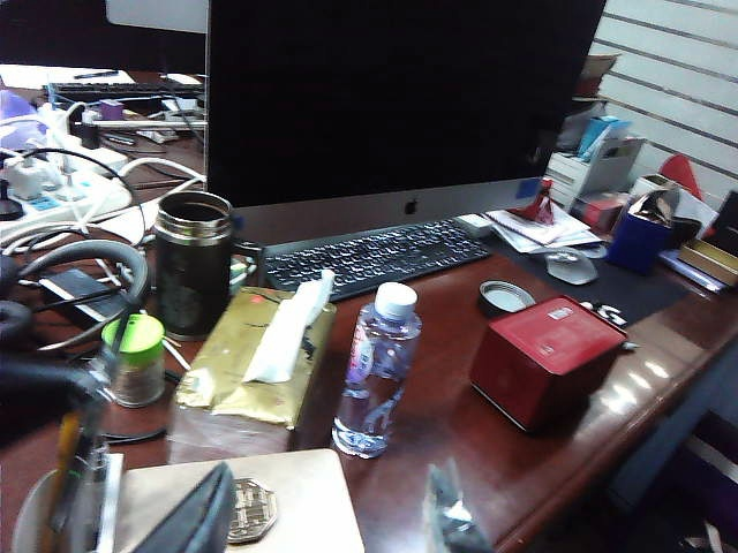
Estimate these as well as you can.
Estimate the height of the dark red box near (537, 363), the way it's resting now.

0.10 m

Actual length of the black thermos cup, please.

0.17 m

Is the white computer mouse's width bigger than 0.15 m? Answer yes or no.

No

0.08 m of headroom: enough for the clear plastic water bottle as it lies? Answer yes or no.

No

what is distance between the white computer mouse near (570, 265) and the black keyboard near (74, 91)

1.08 m

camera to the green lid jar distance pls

0.50 m

